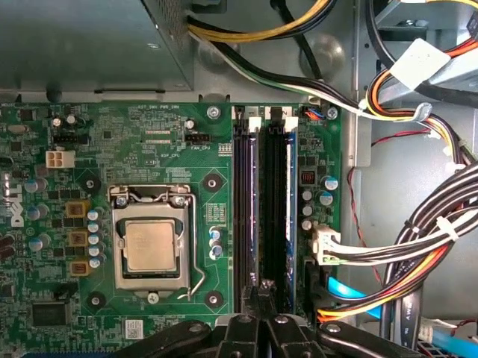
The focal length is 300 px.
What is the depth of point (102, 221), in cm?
18.3
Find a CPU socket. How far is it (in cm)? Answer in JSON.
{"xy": [153, 247], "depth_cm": 18.2}
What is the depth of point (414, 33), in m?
0.186
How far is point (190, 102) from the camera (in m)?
0.182
